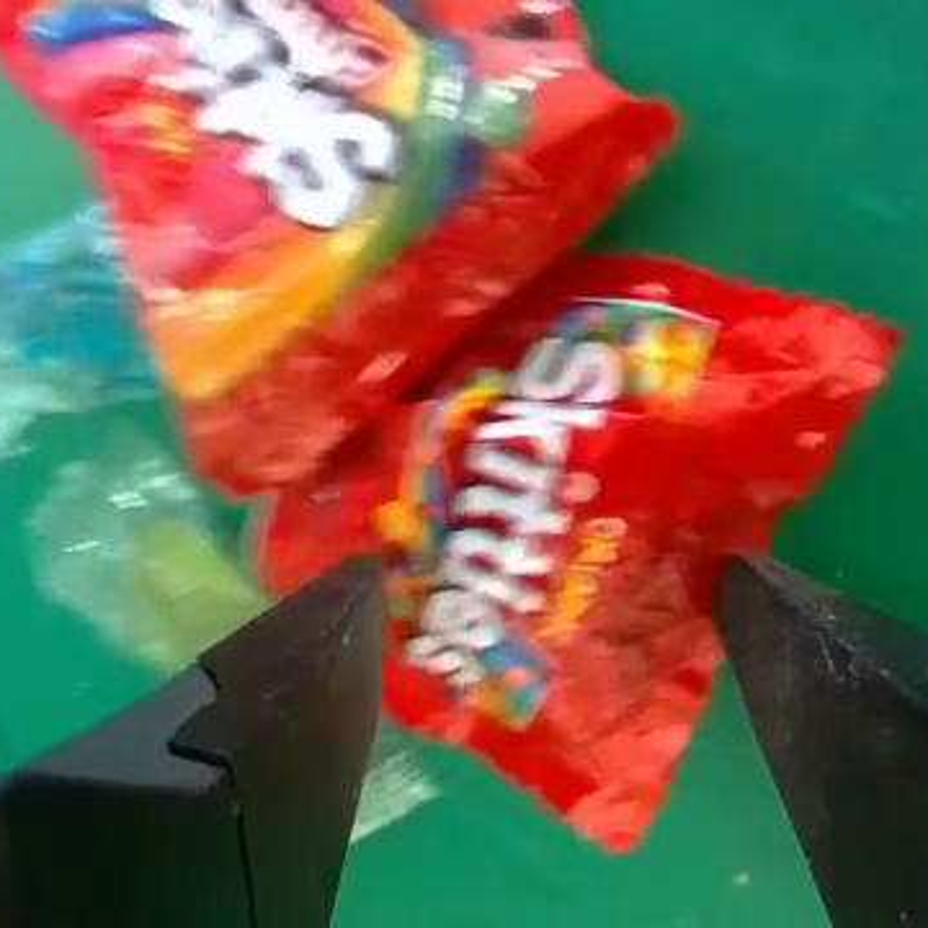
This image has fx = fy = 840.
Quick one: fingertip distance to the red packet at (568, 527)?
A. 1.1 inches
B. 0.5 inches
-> B
